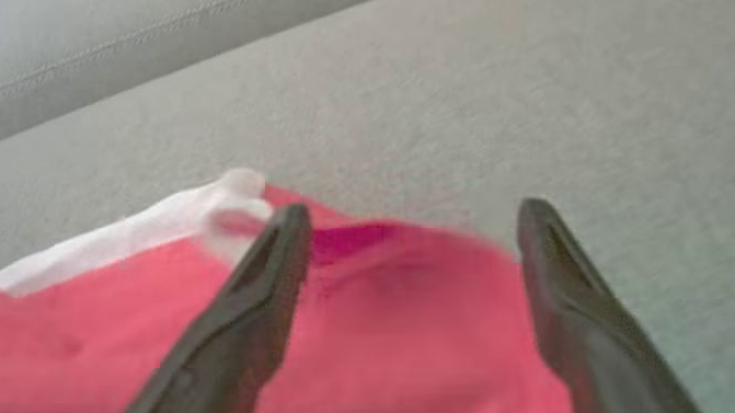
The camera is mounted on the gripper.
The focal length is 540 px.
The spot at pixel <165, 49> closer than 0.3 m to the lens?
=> No.
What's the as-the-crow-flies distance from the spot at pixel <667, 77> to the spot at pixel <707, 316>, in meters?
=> Approx. 0.111 m.
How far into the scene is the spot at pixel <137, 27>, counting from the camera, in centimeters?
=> Approx. 49.9 cm.
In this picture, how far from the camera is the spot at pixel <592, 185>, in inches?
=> Approx. 7.3 in.
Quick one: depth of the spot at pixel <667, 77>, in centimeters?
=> Approx. 21.3 cm.
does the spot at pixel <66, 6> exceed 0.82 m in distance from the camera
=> No.
